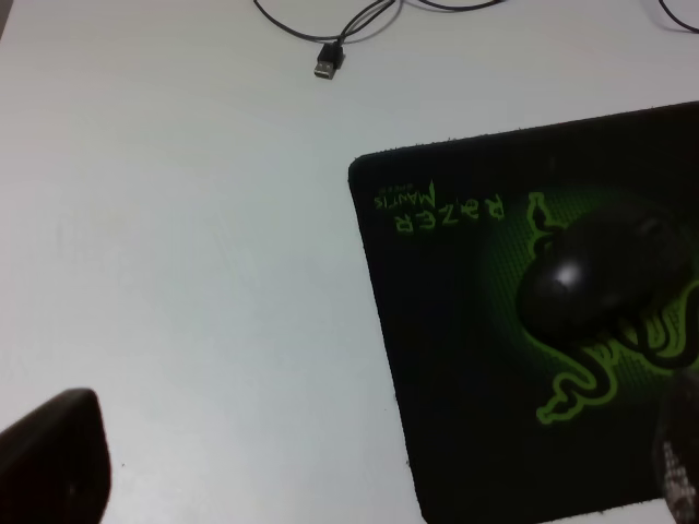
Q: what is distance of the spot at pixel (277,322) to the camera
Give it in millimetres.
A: About 390mm from the camera.
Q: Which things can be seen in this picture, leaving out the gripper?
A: There is a black computer mouse, a mouse mat, and black cabling with a USB plug, all on a white surface.
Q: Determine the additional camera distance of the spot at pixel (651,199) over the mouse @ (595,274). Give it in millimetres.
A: The spot at pixel (651,199) is 70mm farther back.
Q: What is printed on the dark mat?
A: It has green lettering that includes the word "Razer" and a green design of winding snakes.
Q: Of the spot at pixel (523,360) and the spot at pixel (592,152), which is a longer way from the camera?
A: The spot at pixel (592,152) is further away.
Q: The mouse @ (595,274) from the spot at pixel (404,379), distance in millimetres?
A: Just about 118mm.
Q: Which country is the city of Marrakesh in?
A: Marrakesh is in Morocco.
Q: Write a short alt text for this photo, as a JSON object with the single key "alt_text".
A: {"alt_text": "A view over a white tabletop with a computer mouse on a black and green mat and a thin black cable near the top."}
